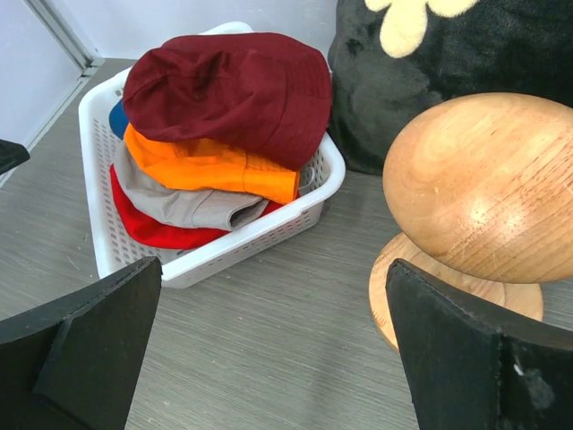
Q: If you read the image row by row starting at the bottom edge, which of the orange hat seen at column 194, row 165 or the maroon hat seen at column 231, row 89 comes up first?
A: the orange hat
Q: To push the orange hat seen at column 194, row 165 out of the shot without it ever being centred, should the camera turn left or right?
A: right
